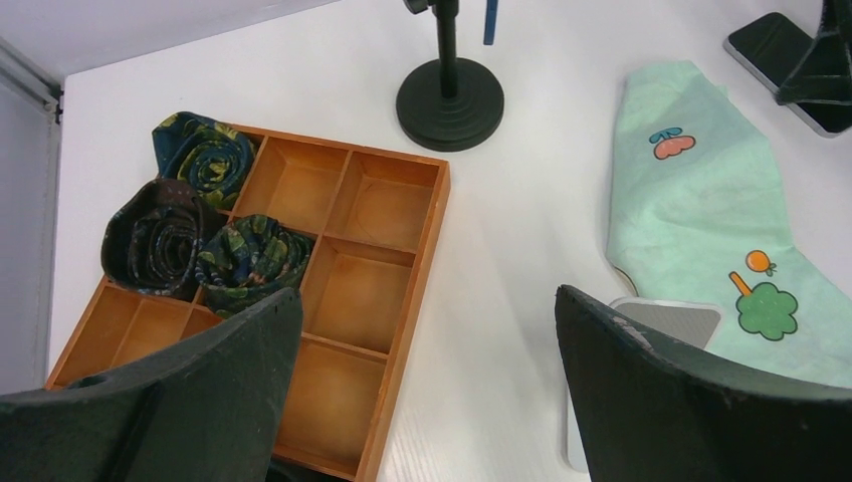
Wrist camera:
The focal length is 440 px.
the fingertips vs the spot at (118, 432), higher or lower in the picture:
Higher.
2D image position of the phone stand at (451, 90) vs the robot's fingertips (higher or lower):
Higher.
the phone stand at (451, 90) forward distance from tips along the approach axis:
31 centimetres.
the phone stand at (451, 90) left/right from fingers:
2 centimetres right.
